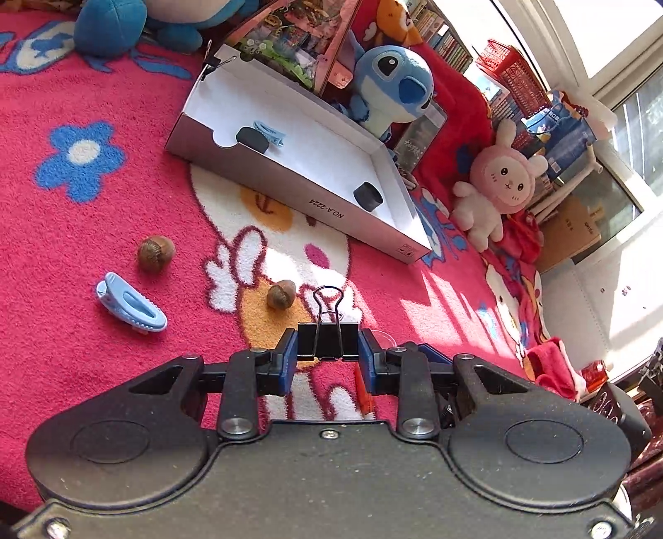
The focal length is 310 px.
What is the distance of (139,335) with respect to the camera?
5.07 inches

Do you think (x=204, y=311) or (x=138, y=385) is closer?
(x=138, y=385)

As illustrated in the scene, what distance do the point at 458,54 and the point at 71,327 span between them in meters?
0.76

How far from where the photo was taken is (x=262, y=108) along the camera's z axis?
0.34 m

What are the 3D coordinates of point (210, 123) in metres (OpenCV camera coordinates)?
(-0.110, -0.126, 0.251)

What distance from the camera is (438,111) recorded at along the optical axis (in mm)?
556

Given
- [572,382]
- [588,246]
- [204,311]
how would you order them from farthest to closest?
[588,246] → [572,382] → [204,311]

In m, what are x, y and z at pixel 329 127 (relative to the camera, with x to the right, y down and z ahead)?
(0.000, -0.203, 0.440)

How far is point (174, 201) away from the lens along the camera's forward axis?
0.19 meters

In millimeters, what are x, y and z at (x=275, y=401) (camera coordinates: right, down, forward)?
(-30, 79, 160)

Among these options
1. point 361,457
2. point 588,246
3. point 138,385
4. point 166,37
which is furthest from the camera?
point 588,246

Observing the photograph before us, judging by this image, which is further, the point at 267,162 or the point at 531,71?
the point at 531,71

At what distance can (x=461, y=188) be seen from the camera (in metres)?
0.65

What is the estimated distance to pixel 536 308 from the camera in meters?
0.63

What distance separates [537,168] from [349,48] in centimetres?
54.6

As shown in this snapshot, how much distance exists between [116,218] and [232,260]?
80mm

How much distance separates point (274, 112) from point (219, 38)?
15.2cm

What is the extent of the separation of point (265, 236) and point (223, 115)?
14.8 cm

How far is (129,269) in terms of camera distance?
14.2 centimetres

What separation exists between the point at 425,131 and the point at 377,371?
0.59m

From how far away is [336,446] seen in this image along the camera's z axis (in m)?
0.06

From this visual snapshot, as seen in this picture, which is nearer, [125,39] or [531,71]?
[125,39]

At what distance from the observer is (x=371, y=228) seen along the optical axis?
306mm
